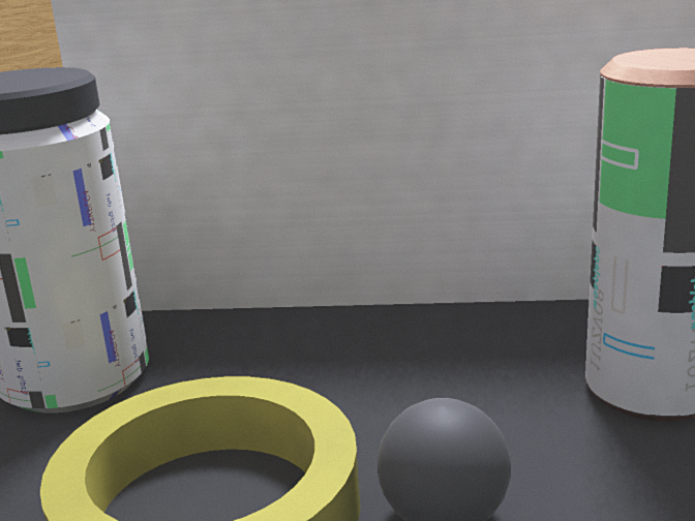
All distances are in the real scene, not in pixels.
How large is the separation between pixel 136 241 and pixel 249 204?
0.064 meters

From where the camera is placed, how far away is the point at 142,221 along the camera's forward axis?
0.436 metres

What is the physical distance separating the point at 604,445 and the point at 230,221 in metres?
0.211

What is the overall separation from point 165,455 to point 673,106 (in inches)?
8.62

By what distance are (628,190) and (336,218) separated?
164 mm

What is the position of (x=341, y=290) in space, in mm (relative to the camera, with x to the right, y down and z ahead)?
(-3, 16, 443)

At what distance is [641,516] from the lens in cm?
28.1

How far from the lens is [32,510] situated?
30.3cm

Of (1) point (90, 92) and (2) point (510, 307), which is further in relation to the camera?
(2) point (510, 307)

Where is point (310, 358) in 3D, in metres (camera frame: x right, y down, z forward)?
(-0.017, 0.045, 0.395)

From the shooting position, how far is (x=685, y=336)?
12.29 inches

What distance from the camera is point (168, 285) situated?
449mm

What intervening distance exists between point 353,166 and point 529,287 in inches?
4.27

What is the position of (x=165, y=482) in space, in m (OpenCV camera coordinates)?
(-0.066, 0.081, 0.314)

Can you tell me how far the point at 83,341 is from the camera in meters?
0.350

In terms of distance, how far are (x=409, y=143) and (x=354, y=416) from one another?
0.138 meters

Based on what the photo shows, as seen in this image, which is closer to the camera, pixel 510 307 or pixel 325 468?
pixel 325 468

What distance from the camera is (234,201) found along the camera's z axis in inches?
16.87

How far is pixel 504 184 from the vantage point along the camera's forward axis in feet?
1.363

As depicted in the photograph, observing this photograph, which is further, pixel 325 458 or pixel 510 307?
pixel 510 307

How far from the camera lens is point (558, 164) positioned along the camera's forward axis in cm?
41.0

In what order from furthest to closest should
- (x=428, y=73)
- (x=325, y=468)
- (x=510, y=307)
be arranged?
(x=510, y=307)
(x=428, y=73)
(x=325, y=468)

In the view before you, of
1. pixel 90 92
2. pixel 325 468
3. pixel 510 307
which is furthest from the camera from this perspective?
pixel 510 307
